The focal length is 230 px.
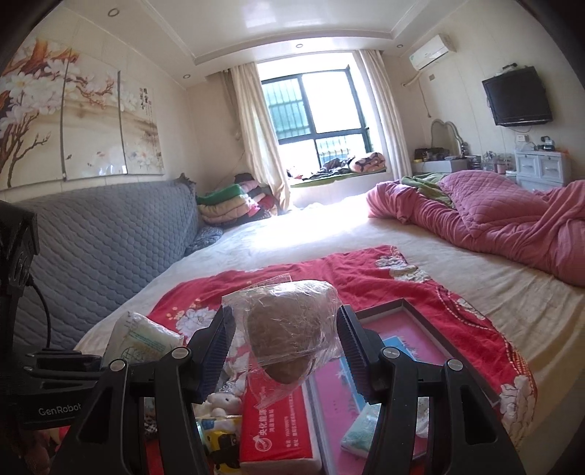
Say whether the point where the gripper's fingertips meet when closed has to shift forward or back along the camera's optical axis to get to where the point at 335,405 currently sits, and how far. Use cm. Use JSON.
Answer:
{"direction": "forward", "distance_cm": 12.8}

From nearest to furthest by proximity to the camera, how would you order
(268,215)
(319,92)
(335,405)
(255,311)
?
(255,311)
(335,405)
(268,215)
(319,92)

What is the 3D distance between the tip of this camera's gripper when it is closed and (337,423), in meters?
0.22

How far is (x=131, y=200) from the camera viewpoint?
1070 mm

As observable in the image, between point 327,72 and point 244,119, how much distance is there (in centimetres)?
193.5

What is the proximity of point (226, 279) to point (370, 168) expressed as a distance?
278.9cm

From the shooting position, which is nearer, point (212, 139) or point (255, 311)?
point (255, 311)

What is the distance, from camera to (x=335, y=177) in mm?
2931

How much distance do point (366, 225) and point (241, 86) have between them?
263.1 centimetres

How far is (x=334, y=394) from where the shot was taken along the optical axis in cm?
27.6

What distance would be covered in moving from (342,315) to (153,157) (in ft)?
7.03

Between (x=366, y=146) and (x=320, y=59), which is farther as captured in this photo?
(x=366, y=146)

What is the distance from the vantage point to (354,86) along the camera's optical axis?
3042 mm

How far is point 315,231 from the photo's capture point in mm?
1194

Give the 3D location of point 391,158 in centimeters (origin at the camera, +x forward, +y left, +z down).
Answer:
(268.3, -141.0, -125.2)

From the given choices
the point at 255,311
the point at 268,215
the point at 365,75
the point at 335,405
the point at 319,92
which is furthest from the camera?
the point at 319,92

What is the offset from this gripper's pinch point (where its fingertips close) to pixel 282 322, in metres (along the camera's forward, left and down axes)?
(-0.029, 0.004, -0.003)

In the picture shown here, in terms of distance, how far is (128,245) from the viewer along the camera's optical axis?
0.95 metres

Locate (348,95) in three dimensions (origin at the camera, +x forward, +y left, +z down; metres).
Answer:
(3.138, -1.043, -2.675)

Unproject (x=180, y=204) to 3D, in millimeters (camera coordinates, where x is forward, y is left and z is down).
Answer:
(1647, 867, -371)

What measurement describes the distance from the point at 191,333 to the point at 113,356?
454 mm

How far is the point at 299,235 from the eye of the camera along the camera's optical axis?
1179mm

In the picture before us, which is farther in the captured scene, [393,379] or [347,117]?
[347,117]

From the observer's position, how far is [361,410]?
235 millimetres

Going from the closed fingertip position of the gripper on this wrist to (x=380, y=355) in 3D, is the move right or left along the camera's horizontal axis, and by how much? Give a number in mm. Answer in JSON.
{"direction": "right", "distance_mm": 34}

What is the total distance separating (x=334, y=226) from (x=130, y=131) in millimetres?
1713

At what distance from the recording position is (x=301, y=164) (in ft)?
11.51
